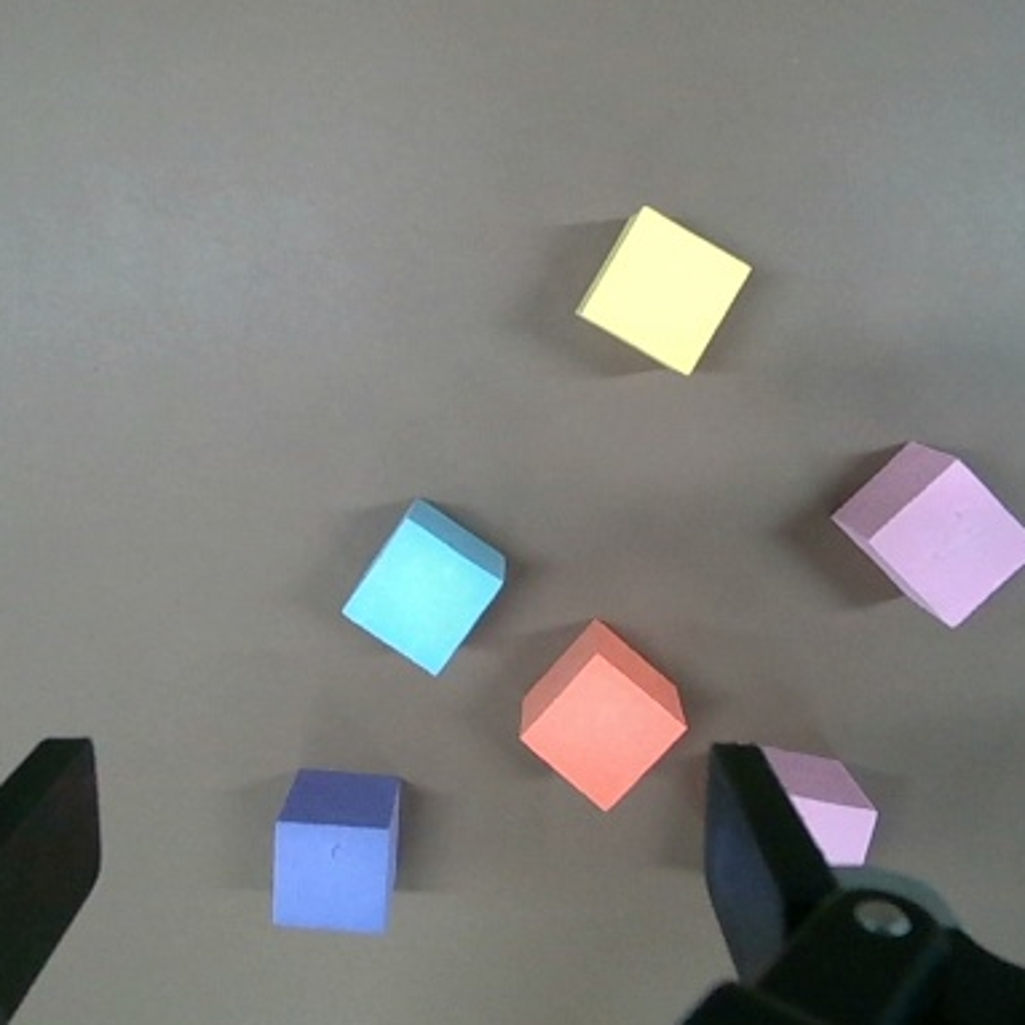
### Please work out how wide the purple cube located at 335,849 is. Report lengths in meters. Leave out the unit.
0.065

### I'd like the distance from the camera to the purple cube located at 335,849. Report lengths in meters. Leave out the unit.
0.544

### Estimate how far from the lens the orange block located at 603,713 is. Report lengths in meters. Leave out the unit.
0.527

